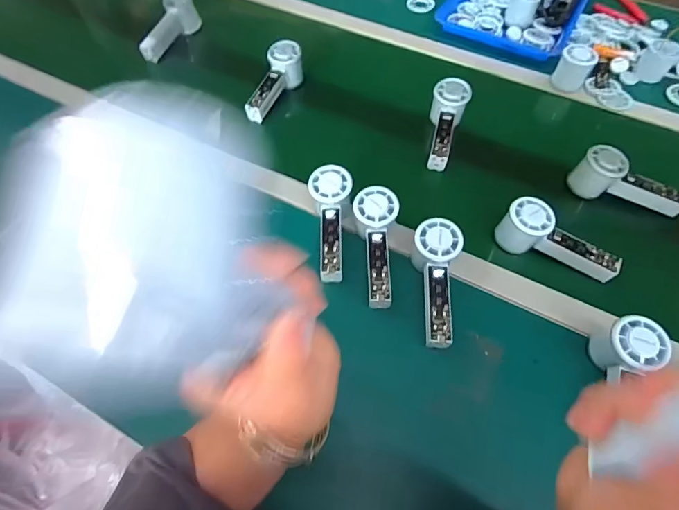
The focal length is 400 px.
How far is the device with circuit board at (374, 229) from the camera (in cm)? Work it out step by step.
Edges: (375, 185), (375, 309)
Real size ~ 16.1 cm
Size in pixels = 309 - 185 = 124 px
Distance from the camera = focal length * real size / size in pixels = 400 * 16.1 / 124 = 51.9 cm
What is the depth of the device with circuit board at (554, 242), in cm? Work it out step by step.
Edges: (496, 225), (622, 266)
Real size ~ 17.3 cm
Size in pixels = sqrt((622 - 496)**2 + (266 - 225)**2) = 133 px
Distance from the camera = focal length * real size / size in pixels = 400 * 17.3 / 133 = 52.0 cm
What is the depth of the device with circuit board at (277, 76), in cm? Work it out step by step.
Edges: (293, 40), (258, 124)
Real size ~ 15.9 cm
Size in pixels = sqrt((293 - 258)**2 + (124 - 40)**2) = 91 px
Distance from the camera = focal length * real size / size in pixels = 400 * 15.9 / 91 = 69.9 cm
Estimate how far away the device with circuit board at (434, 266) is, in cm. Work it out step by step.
Edges: (442, 218), (428, 347)
Real size ~ 16.2 cm
Size in pixels = sqrt((442 - 428)**2 + (347 - 218)**2) = 130 px
Distance from the camera = focal length * real size / size in pixels = 400 * 16.2 / 130 = 49.8 cm
